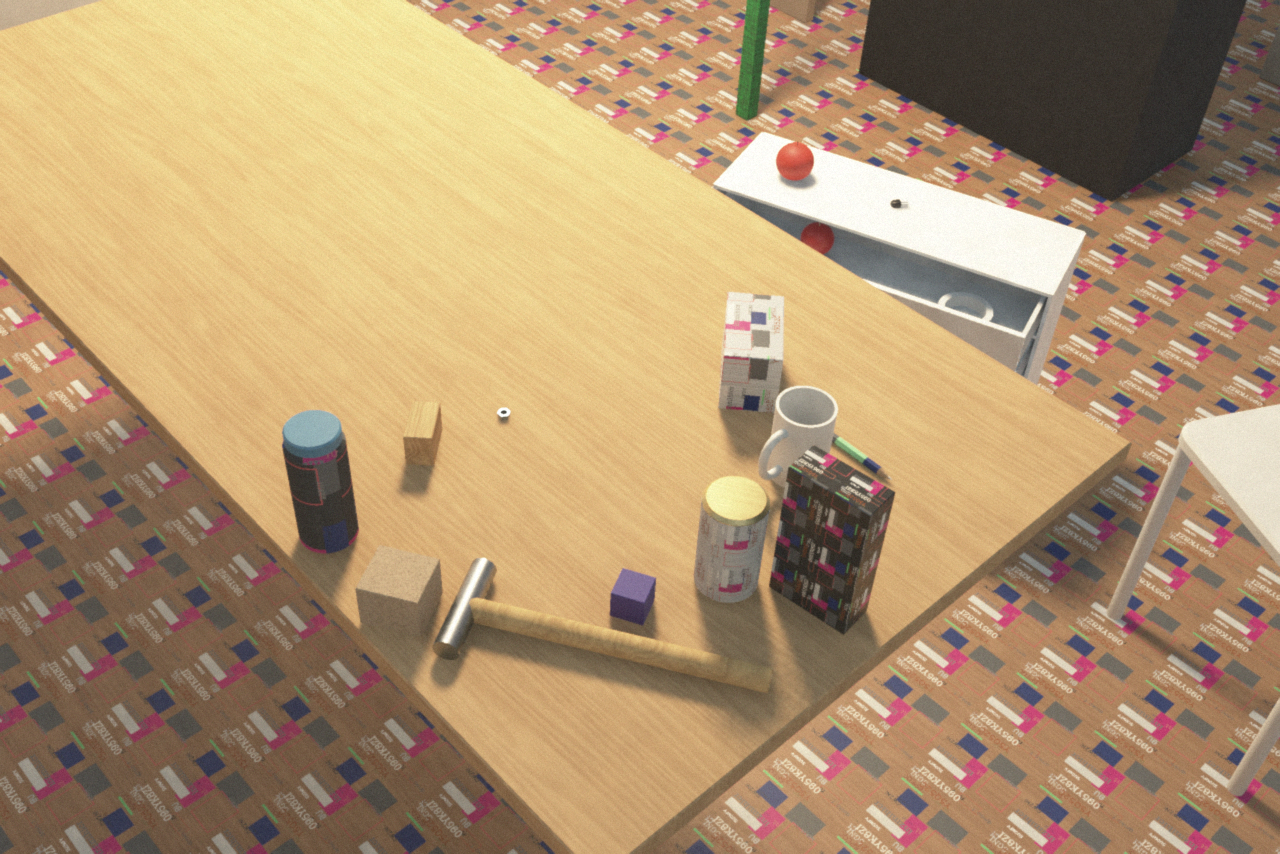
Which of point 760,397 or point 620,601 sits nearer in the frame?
point 620,601

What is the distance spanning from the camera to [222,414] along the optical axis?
154.4cm

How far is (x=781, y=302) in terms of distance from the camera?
1606 millimetres

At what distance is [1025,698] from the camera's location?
237.0 centimetres

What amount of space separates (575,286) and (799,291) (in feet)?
0.94

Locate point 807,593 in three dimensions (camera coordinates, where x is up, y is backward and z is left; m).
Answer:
(-0.165, -1.354, -0.166)

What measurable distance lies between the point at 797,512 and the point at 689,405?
0.32m

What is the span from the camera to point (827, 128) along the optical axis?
12.262 feet

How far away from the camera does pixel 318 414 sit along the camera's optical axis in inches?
52.30

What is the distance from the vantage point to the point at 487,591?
135.5 centimetres

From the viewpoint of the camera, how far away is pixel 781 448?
1.47m

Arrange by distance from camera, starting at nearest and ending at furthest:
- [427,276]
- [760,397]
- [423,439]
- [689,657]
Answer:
[689,657] < [423,439] < [760,397] < [427,276]

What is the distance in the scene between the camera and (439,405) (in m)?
1.51

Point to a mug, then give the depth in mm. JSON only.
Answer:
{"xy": [796, 435], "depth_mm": 1441}

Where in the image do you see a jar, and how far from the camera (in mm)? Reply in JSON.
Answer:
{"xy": [320, 481], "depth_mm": 1322}

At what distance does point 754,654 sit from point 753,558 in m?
0.09

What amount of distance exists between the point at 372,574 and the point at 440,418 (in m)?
0.26

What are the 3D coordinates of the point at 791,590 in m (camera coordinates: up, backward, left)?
(-0.164, -1.369, -0.152)
